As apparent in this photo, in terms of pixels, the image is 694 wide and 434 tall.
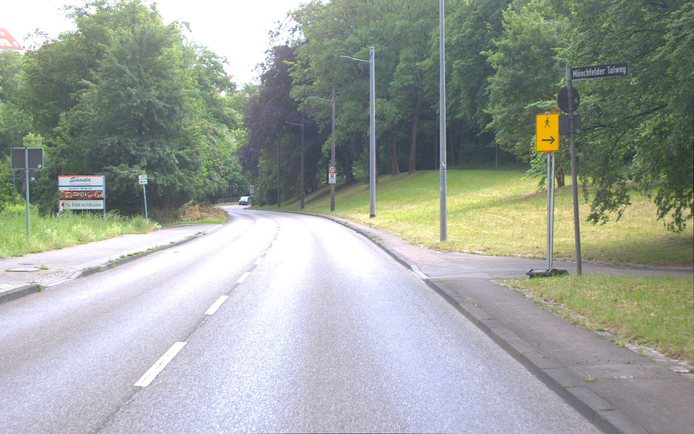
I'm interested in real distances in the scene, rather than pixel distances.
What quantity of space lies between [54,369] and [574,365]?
4.61 meters

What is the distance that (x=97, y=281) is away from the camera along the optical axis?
24.0m

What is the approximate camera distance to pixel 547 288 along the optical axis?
18390mm

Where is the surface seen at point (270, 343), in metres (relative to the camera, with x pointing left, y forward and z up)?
(0.79, 13.26, -1.39)

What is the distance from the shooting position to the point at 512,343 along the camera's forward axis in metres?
12.3

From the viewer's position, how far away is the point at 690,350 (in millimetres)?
10694

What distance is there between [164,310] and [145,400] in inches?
306

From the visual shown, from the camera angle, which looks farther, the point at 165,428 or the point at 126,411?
the point at 126,411

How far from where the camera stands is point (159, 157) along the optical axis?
7230 centimetres

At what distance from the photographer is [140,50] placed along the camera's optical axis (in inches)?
2869

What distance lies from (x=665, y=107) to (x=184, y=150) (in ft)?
170

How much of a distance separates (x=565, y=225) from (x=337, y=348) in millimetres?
25171

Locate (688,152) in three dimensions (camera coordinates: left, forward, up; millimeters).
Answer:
(-6385, 23039, 1115)

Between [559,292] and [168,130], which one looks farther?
[168,130]

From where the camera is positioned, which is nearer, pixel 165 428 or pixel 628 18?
pixel 165 428

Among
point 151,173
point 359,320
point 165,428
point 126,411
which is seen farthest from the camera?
point 151,173

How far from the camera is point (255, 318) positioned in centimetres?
1598

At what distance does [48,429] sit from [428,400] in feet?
9.37

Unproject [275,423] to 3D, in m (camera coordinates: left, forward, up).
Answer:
(0.47, 8.36, -1.41)

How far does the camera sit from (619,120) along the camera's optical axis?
88.1ft

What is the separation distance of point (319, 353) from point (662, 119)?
14671mm

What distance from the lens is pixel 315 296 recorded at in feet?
63.4

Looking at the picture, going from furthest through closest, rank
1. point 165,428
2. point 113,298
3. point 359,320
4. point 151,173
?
point 151,173, point 113,298, point 359,320, point 165,428
